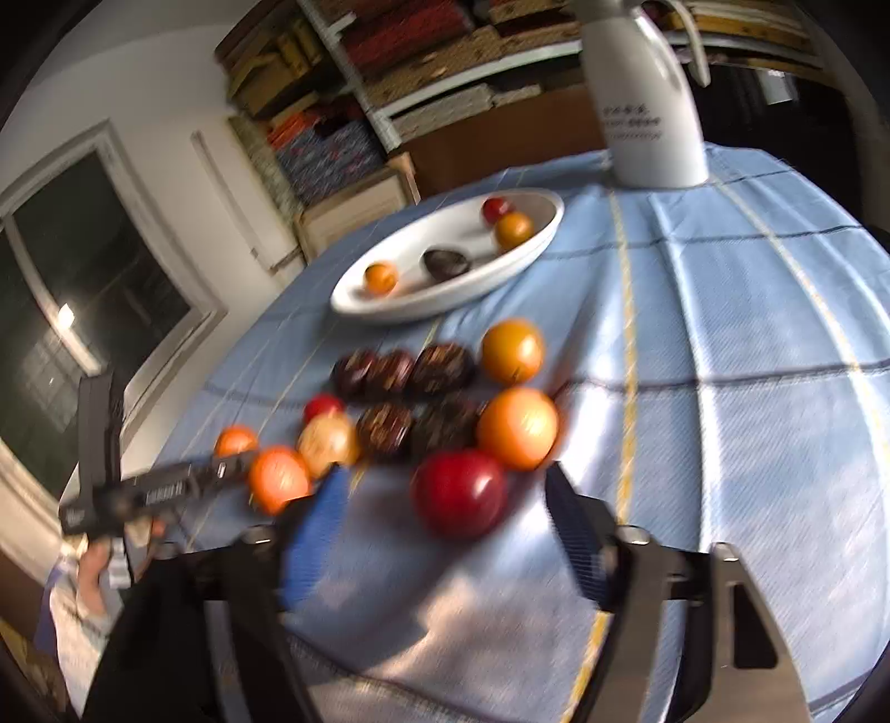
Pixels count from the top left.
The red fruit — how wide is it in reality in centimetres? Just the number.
3.9
